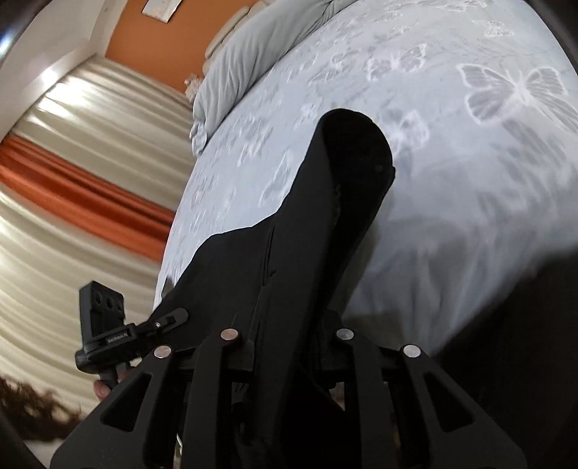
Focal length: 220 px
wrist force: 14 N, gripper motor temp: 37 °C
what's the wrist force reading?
14 N
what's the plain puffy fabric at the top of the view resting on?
It's resting on the bed, on top of the patterned cover.
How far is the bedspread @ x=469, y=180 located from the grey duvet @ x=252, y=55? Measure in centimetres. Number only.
108.5
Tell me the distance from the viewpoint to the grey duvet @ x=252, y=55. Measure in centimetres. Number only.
77.9
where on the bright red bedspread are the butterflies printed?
The bedspread is silvery grey, not bright red; a clear butterfly shows toward the upper right.
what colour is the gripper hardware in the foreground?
black
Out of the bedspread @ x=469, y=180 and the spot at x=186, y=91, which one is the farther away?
spot at x=186, y=91
